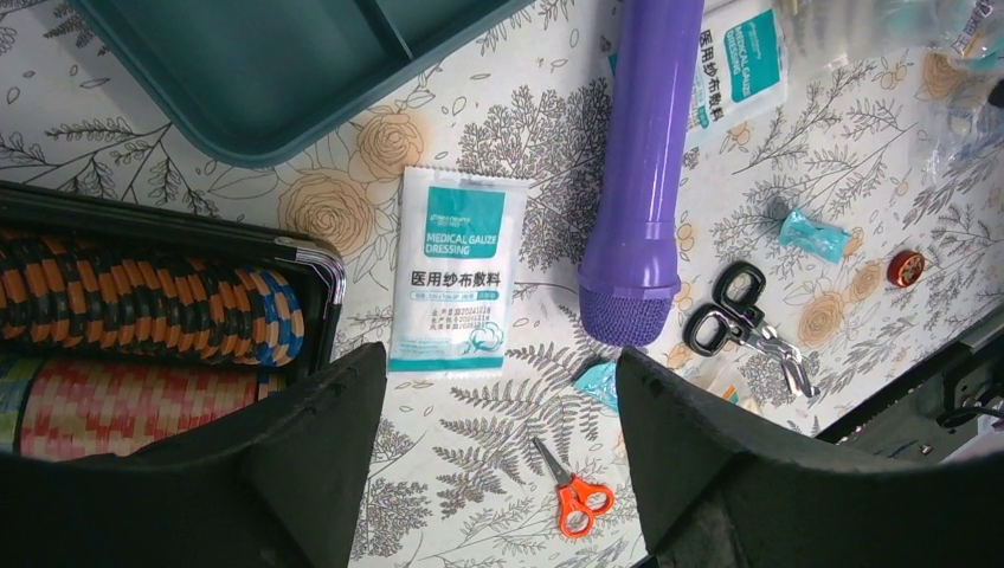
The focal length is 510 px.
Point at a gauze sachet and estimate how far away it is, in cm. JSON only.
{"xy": [462, 207], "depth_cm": 23.1}
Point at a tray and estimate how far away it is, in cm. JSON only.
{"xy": [259, 70], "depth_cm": 18.7}
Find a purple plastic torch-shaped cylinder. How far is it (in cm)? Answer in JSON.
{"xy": [629, 281], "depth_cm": 22.8}
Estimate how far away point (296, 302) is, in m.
0.19
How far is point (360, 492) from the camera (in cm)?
12.4
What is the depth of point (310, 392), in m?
0.10
